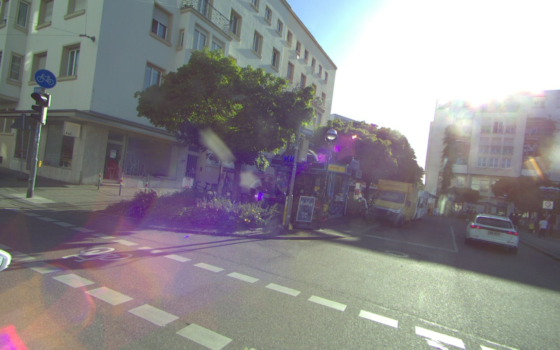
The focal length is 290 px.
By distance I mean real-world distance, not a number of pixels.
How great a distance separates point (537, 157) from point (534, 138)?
2.61 metres

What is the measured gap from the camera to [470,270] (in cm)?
758

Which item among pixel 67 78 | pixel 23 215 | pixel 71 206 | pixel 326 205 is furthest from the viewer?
pixel 67 78

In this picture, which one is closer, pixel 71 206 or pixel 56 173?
pixel 71 206

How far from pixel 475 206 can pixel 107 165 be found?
162ft

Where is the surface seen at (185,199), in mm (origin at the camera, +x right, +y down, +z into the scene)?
(-2996, 490, 8997)

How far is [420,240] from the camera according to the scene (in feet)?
41.7

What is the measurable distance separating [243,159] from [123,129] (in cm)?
876

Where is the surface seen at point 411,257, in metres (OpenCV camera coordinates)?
(3.81, 2.10, 8.40)

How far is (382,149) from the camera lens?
63.0 ft

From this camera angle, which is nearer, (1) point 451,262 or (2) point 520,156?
(1) point 451,262

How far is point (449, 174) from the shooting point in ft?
146

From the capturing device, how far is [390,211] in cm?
1702

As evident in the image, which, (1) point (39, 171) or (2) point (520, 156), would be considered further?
(2) point (520, 156)

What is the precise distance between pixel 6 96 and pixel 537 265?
91.5 feet

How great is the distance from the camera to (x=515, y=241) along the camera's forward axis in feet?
38.1

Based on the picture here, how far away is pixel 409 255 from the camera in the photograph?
8.76m

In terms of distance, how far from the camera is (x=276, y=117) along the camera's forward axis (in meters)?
9.11

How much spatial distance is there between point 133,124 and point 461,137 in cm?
4771

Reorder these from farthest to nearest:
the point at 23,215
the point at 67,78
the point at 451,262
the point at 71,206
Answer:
the point at 67,78 → the point at 71,206 → the point at 451,262 → the point at 23,215

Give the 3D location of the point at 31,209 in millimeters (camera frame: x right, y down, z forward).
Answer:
(-6969, 722, 8022)

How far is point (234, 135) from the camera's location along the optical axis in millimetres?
8972

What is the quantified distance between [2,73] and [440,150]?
50.9 metres
